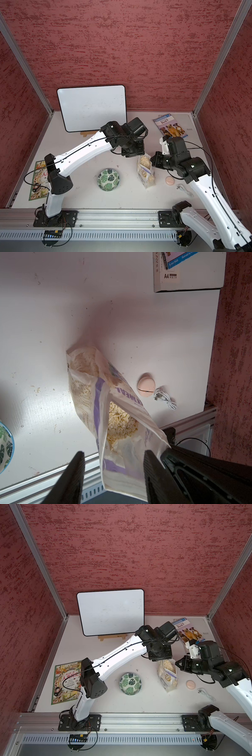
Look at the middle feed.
Prompt: From the tips of the fingers, how far is it to the pink disc at x=146, y=387? (in centimeters) Roughly is fine. Digits only.
Response: 27

